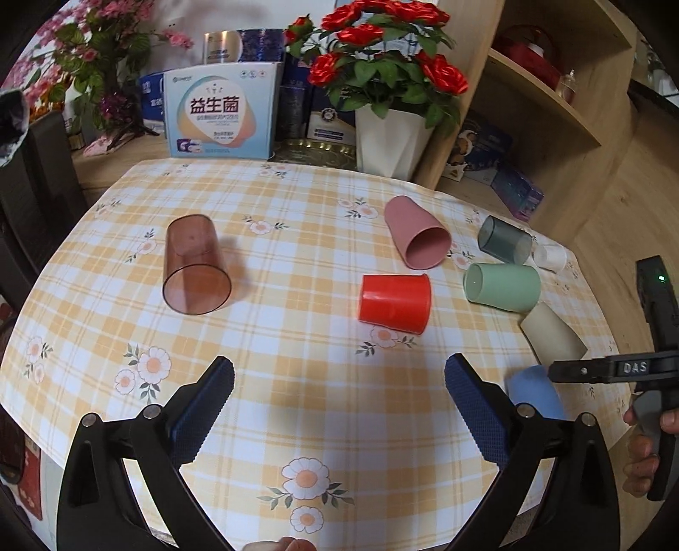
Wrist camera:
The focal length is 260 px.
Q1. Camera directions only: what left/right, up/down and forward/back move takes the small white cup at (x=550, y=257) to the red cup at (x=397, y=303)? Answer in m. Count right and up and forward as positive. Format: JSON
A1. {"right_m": -0.400, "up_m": -0.073, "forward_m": -0.178}

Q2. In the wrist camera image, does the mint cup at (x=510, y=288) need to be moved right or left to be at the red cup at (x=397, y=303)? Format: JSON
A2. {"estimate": "left"}

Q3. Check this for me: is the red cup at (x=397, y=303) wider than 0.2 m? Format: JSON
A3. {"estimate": false}

